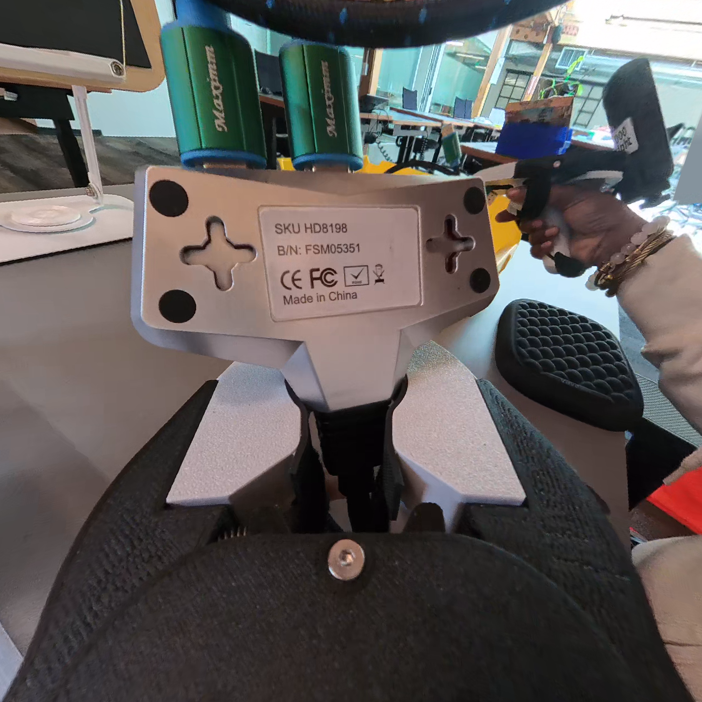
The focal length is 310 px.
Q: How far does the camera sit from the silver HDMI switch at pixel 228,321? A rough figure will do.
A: 7 centimeters
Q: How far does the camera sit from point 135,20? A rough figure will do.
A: 33 centimeters
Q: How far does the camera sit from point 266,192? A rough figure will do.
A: 7 centimeters
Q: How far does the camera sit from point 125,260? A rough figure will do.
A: 34 centimeters
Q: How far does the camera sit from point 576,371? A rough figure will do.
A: 28 centimeters
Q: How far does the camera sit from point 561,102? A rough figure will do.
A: 131 centimeters
